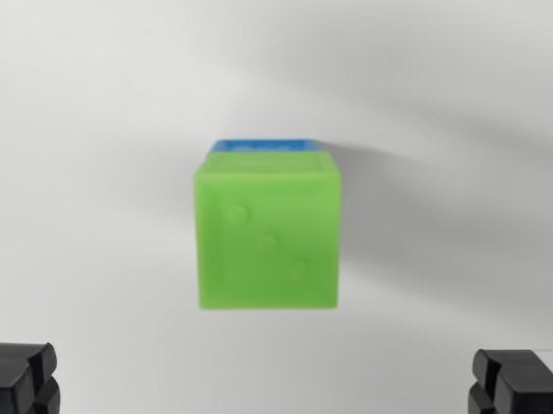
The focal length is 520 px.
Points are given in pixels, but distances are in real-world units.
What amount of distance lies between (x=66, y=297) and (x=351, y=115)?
197mm

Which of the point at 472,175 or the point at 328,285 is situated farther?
the point at 472,175

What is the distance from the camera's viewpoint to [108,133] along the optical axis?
0.287 meters

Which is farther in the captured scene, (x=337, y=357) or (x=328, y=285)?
(x=337, y=357)

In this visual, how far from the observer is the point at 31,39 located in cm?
27.5

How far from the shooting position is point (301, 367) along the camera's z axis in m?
0.323

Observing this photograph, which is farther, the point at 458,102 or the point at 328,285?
the point at 458,102

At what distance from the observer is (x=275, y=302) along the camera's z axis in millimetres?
197

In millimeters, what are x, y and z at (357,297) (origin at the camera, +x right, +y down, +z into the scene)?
(48, 54, 311)

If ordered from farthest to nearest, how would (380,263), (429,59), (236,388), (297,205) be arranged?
(236,388), (380,263), (429,59), (297,205)

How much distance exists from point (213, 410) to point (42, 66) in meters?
0.226

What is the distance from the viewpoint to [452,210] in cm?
29.8

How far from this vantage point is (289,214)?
190 mm

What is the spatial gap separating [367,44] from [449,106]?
55 millimetres

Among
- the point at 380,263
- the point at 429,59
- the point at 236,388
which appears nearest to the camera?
the point at 429,59

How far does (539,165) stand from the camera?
292mm

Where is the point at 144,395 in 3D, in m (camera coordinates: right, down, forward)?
(-0.083, 0.120, 0.328)

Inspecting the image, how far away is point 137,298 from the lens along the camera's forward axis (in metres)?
0.311

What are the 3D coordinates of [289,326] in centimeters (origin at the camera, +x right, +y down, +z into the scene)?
(0.8, 7.3, 31.6)

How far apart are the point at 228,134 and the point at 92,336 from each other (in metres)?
0.150

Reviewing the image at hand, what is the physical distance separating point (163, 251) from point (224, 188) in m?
0.130

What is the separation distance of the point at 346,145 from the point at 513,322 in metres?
0.150

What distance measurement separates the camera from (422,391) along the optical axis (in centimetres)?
32.8
